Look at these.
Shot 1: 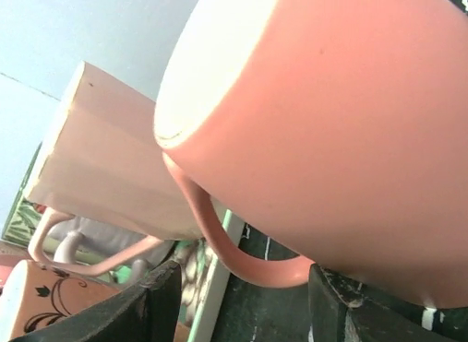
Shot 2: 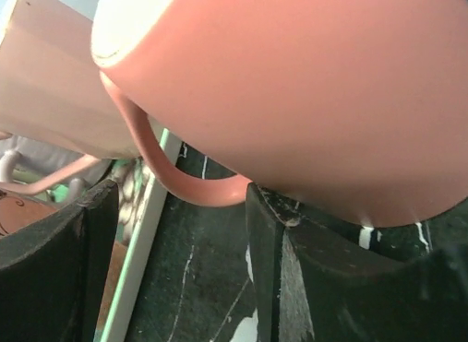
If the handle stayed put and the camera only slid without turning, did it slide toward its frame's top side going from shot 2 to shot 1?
Yes
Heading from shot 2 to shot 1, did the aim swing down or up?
Up
